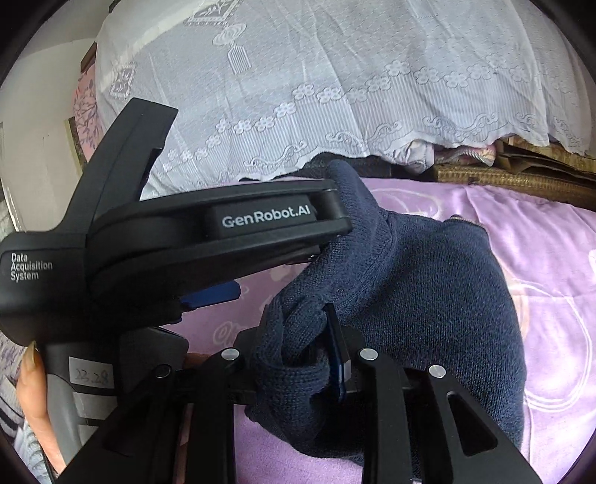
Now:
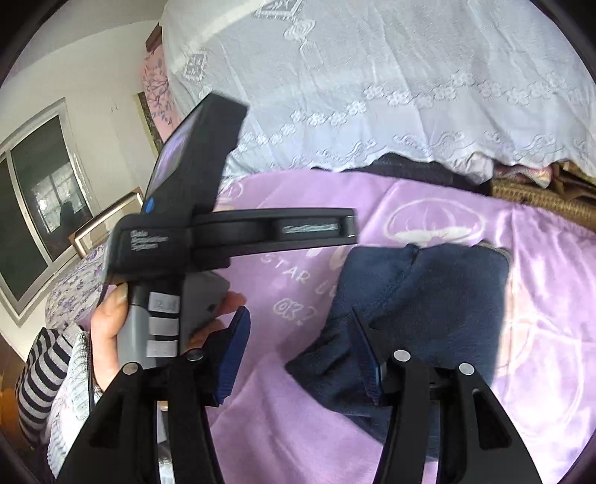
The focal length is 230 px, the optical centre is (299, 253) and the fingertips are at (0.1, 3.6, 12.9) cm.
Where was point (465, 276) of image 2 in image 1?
[449, 248]
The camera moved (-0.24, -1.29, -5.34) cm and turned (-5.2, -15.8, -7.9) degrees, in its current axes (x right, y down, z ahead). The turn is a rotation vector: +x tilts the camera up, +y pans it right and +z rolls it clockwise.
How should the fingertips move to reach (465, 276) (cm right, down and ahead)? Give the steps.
Same point in image 1: (449, 248)
Lens distortion: too large to triangulate
Estimated depth ≈ 17.2 cm
Right of the camera ≈ 15.3 cm
Down from the camera ≈ 2.1 cm
Offset = (right, down, depth) - fingertips = (15.3, 2.1, 17.2) - (0.1, 3.6, 12.9) = (15.2, -1.5, 4.3) cm
Between the fingers? no
